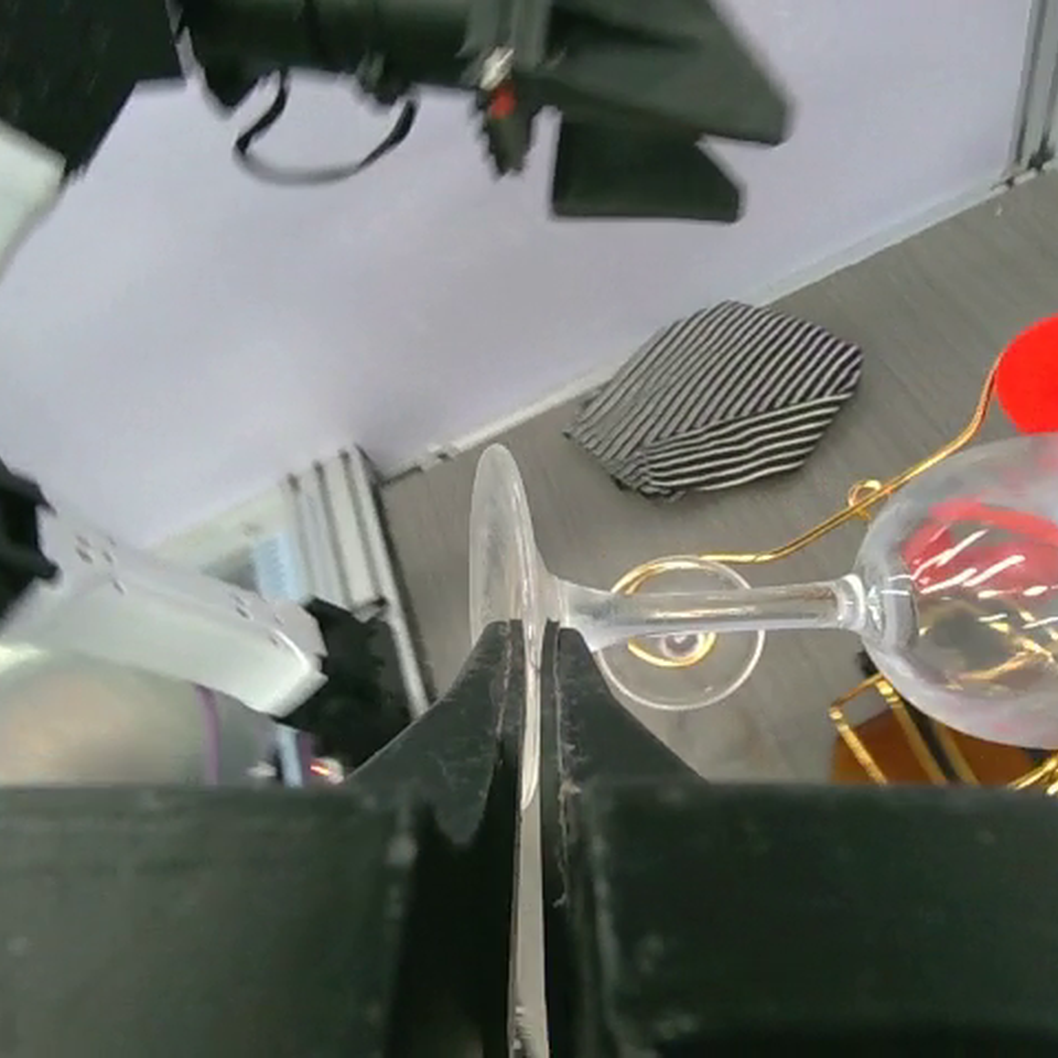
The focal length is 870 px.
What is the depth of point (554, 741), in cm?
9.3
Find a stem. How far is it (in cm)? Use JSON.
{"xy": [726, 611], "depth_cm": 17.9}
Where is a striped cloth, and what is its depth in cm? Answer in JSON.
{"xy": [726, 402], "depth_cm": 73.8}
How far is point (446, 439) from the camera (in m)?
0.893
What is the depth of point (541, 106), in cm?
26.2
